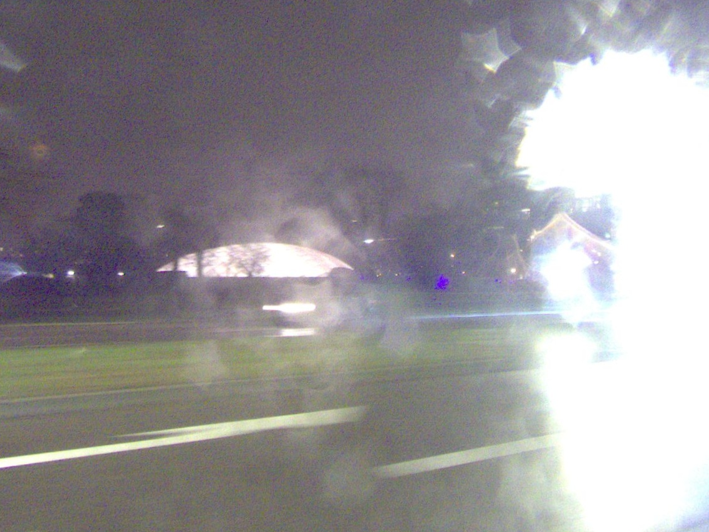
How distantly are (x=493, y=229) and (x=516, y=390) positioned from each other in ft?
96.4

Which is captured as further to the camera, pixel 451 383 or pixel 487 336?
pixel 487 336

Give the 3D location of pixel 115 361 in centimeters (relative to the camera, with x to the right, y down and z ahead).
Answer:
(-327, 126, 803)

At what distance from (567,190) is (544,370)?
2789 centimetres

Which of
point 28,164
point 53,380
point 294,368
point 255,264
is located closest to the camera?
point 53,380

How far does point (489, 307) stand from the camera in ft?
106

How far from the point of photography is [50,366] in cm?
737

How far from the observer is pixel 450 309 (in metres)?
30.5

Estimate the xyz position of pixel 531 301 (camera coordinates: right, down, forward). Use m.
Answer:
(10.65, 2.10, 39.63)

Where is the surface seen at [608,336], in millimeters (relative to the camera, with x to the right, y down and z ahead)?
(5157, 1405, 13565)

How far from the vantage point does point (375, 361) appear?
9175 mm

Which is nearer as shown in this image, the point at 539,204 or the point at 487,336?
the point at 487,336

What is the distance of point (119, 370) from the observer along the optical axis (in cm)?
740

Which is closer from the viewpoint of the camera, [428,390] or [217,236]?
[428,390]

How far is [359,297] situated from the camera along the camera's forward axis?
2335 cm

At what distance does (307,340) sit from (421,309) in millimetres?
18793

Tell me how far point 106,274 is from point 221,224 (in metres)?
46.0

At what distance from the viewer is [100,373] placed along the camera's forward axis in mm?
7088

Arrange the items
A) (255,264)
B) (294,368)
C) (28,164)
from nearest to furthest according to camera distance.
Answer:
1. (294,368)
2. (28,164)
3. (255,264)

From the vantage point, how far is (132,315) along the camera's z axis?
77.4ft

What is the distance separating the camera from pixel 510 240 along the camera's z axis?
3583cm

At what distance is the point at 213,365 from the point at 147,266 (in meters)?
64.0

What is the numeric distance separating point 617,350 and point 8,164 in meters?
19.3
